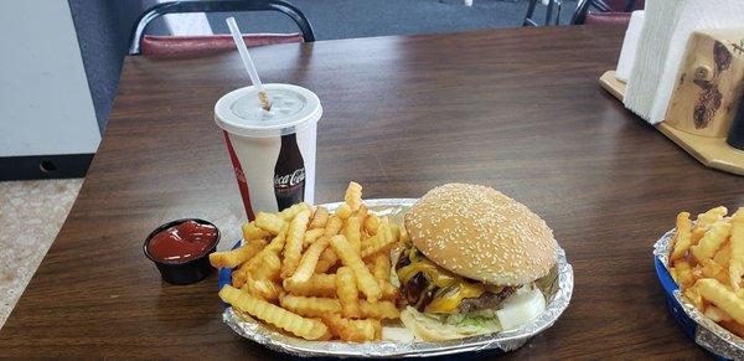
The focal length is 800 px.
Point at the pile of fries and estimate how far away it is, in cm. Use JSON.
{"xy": [316, 269], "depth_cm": 59.1}
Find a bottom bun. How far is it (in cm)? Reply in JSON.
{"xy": [486, 324], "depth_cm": 58.0}
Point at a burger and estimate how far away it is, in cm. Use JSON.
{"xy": [471, 263], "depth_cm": 57.7}
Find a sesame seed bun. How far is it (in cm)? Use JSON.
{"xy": [481, 235], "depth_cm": 59.1}
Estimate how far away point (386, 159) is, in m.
0.81
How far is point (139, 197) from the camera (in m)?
0.74
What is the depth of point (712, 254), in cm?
57.8
